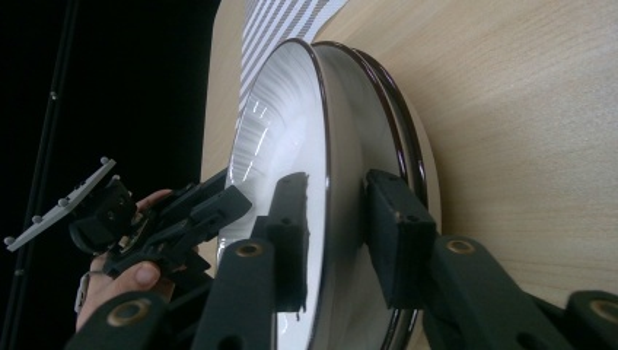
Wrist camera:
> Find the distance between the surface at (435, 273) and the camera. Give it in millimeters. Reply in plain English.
The distance from the camera to the surface at (435, 273) is 68 mm.
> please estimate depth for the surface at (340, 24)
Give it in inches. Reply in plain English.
Measured from the camera, the surface at (340, 24) is 8.9 in away.
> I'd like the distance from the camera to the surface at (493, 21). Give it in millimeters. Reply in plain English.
The distance between the lens and the surface at (493, 21) is 122 mm.
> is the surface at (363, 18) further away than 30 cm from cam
No.
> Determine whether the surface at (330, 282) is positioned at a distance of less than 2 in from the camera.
No.
